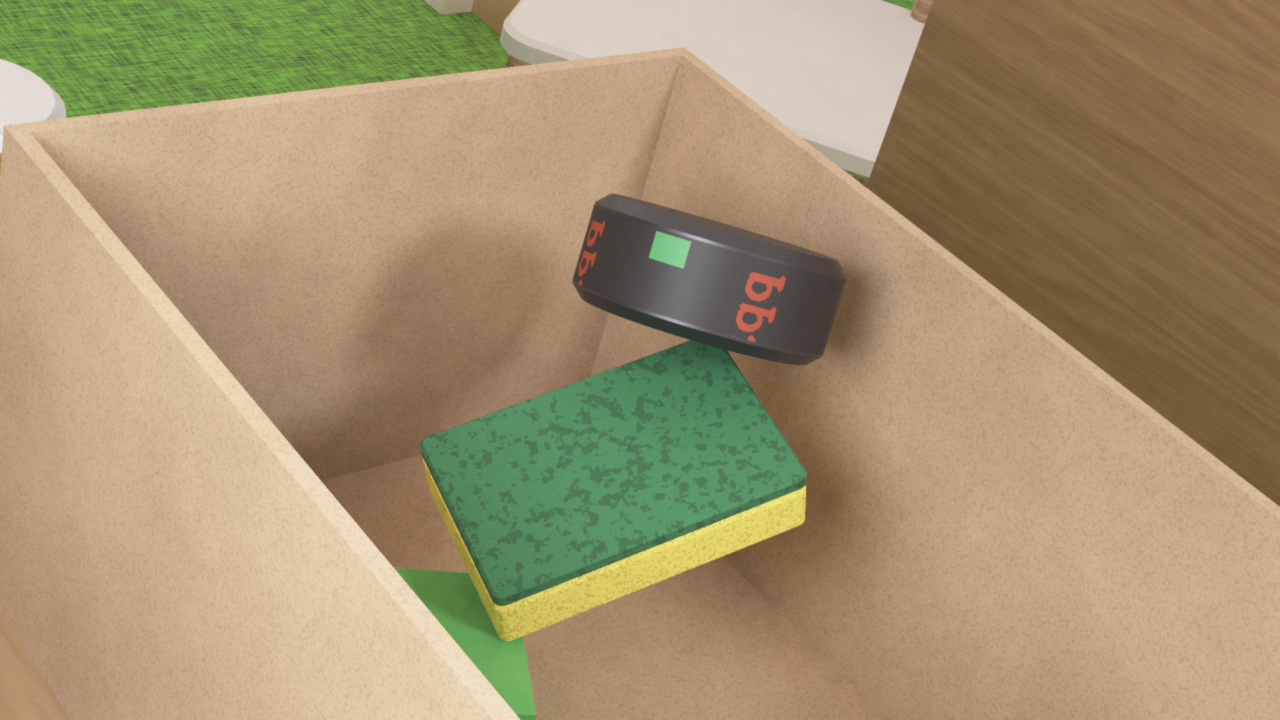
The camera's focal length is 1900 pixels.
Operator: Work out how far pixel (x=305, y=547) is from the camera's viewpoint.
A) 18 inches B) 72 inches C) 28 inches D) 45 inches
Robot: A) 18 inches
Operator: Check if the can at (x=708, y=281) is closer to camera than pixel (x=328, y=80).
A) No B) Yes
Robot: B) Yes
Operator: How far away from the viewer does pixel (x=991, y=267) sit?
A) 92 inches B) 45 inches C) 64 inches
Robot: B) 45 inches
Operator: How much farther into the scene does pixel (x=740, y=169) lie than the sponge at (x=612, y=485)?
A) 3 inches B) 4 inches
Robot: B) 4 inches
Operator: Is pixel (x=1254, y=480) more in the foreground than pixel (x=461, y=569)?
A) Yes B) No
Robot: B) No
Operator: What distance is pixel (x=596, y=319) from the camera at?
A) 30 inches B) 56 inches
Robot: A) 30 inches
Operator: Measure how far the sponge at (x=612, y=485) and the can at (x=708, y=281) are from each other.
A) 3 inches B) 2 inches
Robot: A) 3 inches
